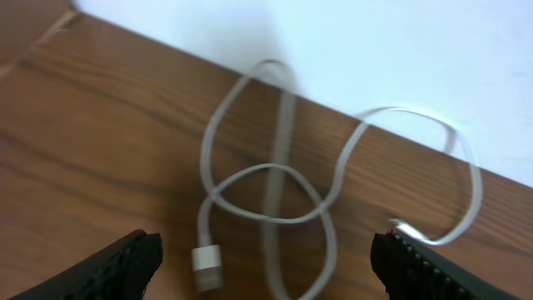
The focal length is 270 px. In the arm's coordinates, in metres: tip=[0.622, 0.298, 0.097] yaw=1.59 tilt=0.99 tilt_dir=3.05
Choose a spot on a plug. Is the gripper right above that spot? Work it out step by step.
Plug: pixel (206, 254)
Spot straight below the gripper: (242, 275)
Offset right in the image ≈ -0.025 m
Offset up in the image ≈ 0.011 m
Image right, in the arm's axes = (cos(yaw), sin(yaw)) = (cos(1.59), sin(1.59)) = (-0.019, 1.000)
Image up, in the arm's axes = (-sin(yaw), cos(yaw)) = (-1.000, -0.019)
Move = offset right × image right + offset up × image up = -0.025 × (-0.019, 1.000) + 0.011 × (-1.000, -0.019) = (-0.011, -0.025) m
New position = tip + move = (0.622, 0.298) + (-0.011, -0.025) = (0.611, 0.273) m
Distance to move = √((-0.011)² + (-0.025)²) = 0.027 m
Lined up (within 0.02 m)? 0.027 ≥ 0.02, so no
